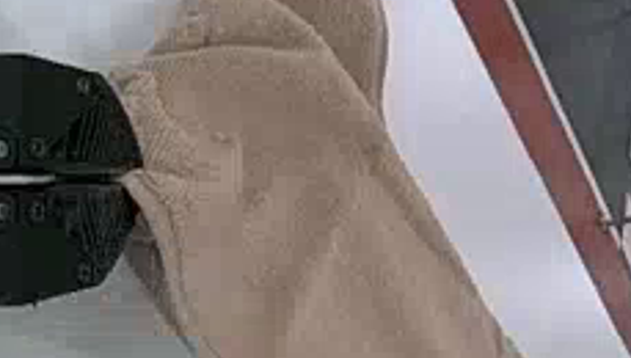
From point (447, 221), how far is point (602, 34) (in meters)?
4.526

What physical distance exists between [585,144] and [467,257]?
11.046 ft

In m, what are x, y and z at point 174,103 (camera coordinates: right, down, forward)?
(-0.068, -0.037, 0.293)

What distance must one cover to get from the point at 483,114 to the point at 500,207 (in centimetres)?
8.6

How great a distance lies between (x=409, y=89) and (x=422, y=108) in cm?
2.1

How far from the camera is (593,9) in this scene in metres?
4.307

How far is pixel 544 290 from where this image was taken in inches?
22.29

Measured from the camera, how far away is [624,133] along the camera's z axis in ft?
13.815

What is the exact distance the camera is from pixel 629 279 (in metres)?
3.621

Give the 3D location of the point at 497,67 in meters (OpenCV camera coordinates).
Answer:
(0.825, -0.505, 2.665)

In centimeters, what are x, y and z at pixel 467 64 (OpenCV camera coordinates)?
(13.7, -10.3, 53.0)

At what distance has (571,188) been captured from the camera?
312.0 centimetres

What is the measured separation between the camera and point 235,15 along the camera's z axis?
12.63 inches

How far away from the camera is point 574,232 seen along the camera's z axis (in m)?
3.005

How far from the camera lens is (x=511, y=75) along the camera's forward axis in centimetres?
278.1

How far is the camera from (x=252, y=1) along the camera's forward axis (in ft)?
1.070

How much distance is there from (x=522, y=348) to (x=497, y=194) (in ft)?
0.448
